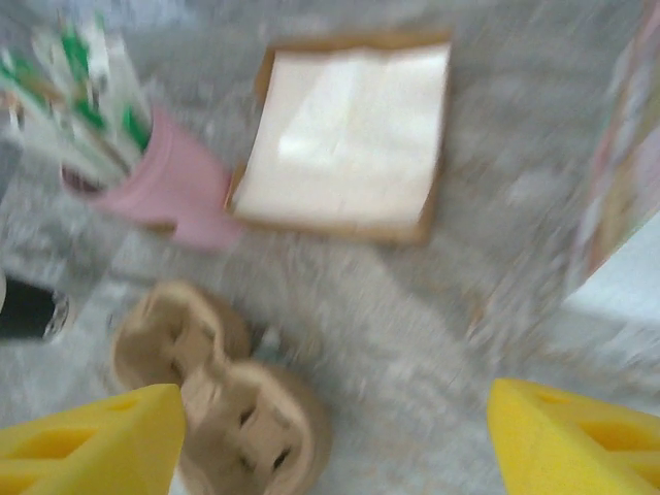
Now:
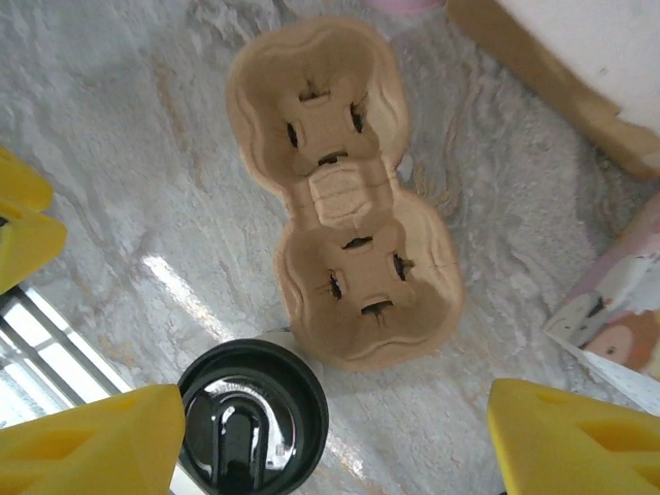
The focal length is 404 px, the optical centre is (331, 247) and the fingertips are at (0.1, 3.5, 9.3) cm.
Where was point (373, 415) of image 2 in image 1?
out of view
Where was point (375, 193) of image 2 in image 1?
[223, 378]
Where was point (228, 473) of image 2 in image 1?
out of view
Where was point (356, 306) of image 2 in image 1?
[268, 468]
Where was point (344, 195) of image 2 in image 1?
[199, 392]
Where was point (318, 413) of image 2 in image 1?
out of view
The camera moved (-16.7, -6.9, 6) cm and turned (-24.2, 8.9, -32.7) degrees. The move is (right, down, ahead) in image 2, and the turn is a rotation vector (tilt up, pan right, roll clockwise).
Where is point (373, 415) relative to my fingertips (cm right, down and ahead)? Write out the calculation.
Match in image 1: out of view, so can't triangulate
Estimated depth: about 32.4 cm
Right of the camera = (x - centre x) * depth / focal length = (373 - 331) * 32.4 / 404 = 3.4 cm
Down from the camera = (y - centre y) * depth / focal length = (415 - 247) * 32.4 / 404 = 13.5 cm
From the fingertips = (right, down, depth) - fingertips = (3.4, 13.5, 32.4) - (0.1, 3.5, 9.3) = (3.3, 10.0, 23.1) cm
Between the fingers? no
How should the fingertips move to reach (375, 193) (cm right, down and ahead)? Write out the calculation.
Match in image 1: (223, 378)
Lens distortion: small
With the camera's turn undone = (223, 378) rotated by (24.2, -8.9, 32.7) degrees = (148, 113)
Parallax in x = 148 - 375 = -227 px
Pixels from centre = 148 - 331 = -183 px
Depth = (focal length * move right - pixels from centre * move ahead) / parallax = (404 * (-16.7) - (-183) * 6) / (-227) = (-6746.8 - (-1098)) / (-227) = -5648.8 / (-227) = 24.9 cm
Right of the camera = (x - centre x) * depth / focal length = (375 - 331) * 24.9 / 404 = 2.7 cm
Down from the camera = (y - centre y) * depth / focal length = (193 - 247) * 24.9 / 404 = -3.3 cm
From the fingertips = (right, down, depth) - fingertips = (2.7, -3.3, 24.9) - (0.1, 3.5, 9.3) = (2.6, -6.8, 15.6) cm
Between the fingers? no
